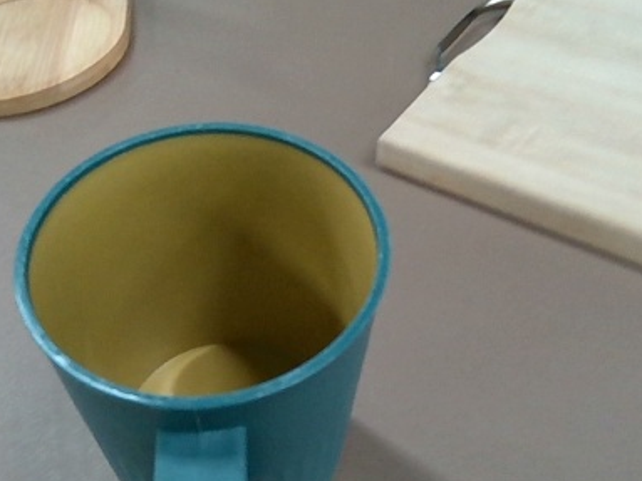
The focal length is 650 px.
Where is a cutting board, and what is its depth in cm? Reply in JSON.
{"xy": [545, 126], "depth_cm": 29.7}
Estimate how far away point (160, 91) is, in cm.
37.3
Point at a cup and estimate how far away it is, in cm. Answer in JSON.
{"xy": [203, 265], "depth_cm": 19.9}
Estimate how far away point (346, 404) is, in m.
0.156
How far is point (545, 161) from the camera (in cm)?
28.2
